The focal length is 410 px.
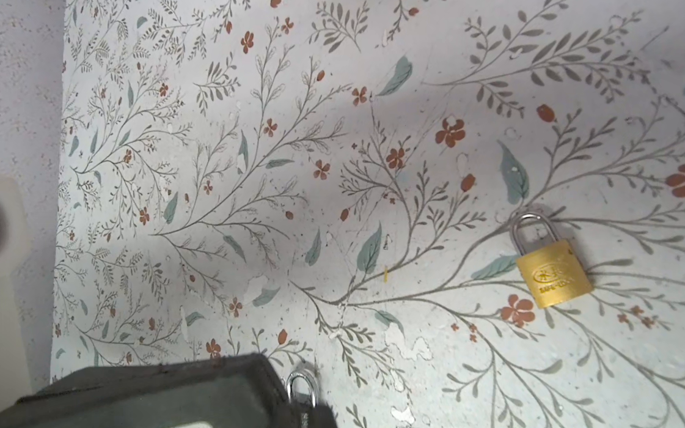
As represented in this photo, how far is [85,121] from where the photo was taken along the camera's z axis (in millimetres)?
511

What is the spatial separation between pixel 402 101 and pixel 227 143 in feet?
0.543

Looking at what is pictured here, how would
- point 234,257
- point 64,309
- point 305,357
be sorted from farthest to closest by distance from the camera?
point 64,309
point 234,257
point 305,357

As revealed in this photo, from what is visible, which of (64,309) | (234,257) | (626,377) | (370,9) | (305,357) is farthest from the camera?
(64,309)

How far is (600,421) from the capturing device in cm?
20.0

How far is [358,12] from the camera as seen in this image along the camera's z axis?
27.8 cm

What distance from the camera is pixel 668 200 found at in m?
0.188

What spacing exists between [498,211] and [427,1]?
0.414ft

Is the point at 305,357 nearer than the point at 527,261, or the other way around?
the point at 527,261

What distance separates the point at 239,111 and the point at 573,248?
10.17 inches

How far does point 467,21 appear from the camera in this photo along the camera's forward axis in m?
0.237

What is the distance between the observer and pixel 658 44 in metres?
0.191

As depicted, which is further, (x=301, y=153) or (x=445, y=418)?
(x=301, y=153)

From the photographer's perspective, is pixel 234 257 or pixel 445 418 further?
pixel 234 257

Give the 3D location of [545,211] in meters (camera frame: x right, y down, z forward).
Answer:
(0.100, -0.002, 0.214)

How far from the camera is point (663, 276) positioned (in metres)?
0.189

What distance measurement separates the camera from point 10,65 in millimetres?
569

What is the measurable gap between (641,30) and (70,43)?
0.658 meters

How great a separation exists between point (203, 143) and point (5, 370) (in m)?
0.265

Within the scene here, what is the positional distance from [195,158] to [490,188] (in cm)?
26.5

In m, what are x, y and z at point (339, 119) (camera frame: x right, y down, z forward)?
(-0.003, -0.062, 0.284)

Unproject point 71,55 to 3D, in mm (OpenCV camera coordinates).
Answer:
(-391, -214, 546)

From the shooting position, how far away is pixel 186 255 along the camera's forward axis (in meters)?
0.376
